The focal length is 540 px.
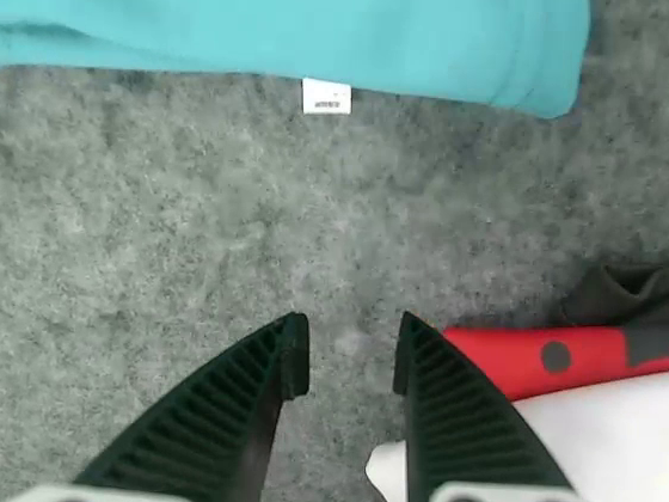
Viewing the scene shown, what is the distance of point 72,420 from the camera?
196 millimetres

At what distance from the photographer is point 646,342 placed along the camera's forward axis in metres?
0.160

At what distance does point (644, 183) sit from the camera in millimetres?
170

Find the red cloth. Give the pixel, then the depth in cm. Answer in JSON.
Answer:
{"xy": [584, 354], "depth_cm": 16.4}

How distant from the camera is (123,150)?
164 mm

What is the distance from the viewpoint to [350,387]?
19.4 cm

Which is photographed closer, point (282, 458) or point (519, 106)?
point (519, 106)

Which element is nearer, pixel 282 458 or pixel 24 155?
pixel 24 155

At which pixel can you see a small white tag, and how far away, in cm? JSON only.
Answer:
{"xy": [327, 98], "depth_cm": 15.0}

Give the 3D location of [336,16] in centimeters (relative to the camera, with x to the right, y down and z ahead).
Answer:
(0.0, -5.5, 12.6)

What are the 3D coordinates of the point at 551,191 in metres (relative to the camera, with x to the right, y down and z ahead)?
(0.069, -0.019, 0.171)

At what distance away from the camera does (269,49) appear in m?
0.132

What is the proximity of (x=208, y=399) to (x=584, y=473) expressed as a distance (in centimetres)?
12.2

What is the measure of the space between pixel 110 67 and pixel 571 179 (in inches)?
5.54

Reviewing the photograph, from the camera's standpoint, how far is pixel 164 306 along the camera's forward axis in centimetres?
18.2

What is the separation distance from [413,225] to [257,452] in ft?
0.311

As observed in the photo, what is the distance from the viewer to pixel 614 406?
160 mm

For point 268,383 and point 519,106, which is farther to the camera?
point 519,106
